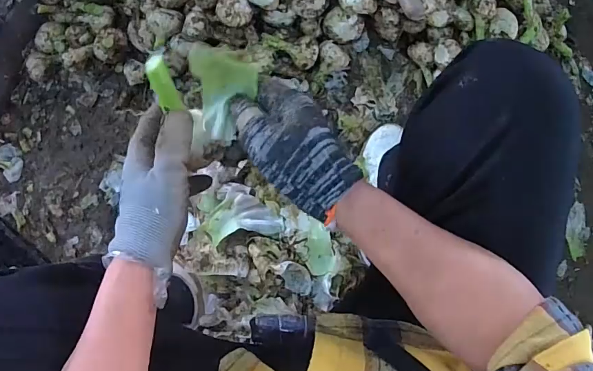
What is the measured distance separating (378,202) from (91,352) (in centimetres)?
23.2

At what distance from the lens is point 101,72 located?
717mm

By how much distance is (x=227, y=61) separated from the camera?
31.2cm

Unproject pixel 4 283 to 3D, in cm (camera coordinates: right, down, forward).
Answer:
(-23.0, 7.1, 27.3)

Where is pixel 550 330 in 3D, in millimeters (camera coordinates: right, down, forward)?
(186, 90, 251)

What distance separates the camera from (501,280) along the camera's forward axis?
28.3 centimetres

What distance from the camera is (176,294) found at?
0.547 m

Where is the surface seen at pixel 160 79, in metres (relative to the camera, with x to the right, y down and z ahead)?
(-0.104, -0.087, 0.320)

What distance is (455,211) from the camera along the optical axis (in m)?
0.317

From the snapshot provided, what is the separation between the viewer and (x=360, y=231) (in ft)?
0.978

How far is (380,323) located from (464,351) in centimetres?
9.5

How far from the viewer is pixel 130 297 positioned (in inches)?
11.12

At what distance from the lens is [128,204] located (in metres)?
0.303

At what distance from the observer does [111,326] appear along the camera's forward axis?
0.270m
